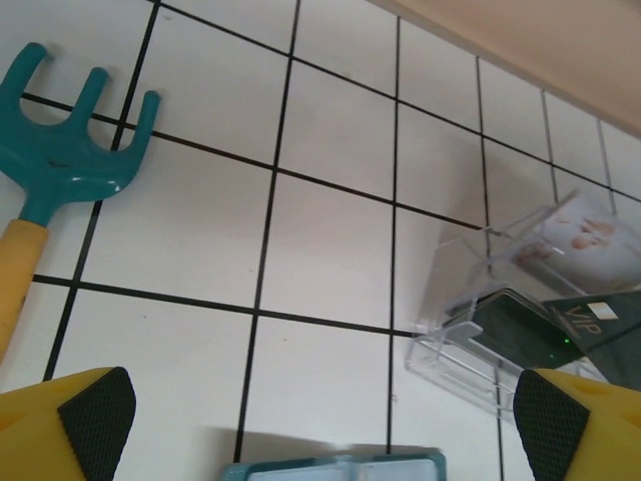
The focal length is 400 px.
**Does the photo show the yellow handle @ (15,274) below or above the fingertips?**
Above.

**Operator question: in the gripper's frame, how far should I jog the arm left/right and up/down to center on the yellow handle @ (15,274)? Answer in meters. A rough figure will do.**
Left: 0.14 metres, down: 0.02 metres.

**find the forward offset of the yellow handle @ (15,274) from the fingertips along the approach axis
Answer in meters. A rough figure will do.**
0.09 metres.

